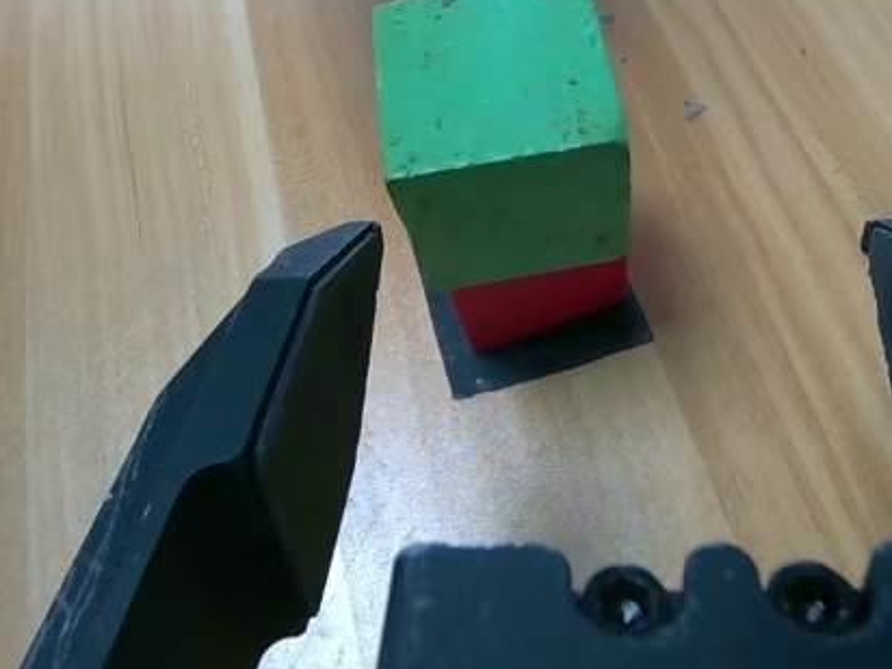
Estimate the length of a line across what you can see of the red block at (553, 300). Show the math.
Real size ≈ 3.9 cm
Edge pixels: (461, 324), (627, 282)
Size in pixels = √((627 - 461)² + (324 - 282)²) = 171 px
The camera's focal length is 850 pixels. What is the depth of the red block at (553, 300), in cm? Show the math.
Distance from the camera = focal length × real size / size in pixels = 850 × 3.9 / 171 = 19.4 cm
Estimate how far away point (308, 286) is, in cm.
9.8
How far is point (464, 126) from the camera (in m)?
0.133
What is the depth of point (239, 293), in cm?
21.3
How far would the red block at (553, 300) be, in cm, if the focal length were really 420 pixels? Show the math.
Distance from the camera = focal length × real size / size in pixels = 420 × 3.9 / 171 = 9.6 cm
